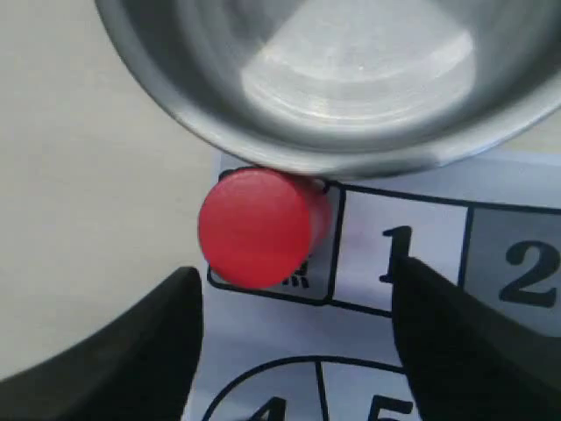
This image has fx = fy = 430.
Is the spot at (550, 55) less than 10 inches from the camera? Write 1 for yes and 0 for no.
1
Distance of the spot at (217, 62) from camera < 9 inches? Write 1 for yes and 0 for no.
1
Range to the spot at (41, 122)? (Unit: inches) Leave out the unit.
7.8
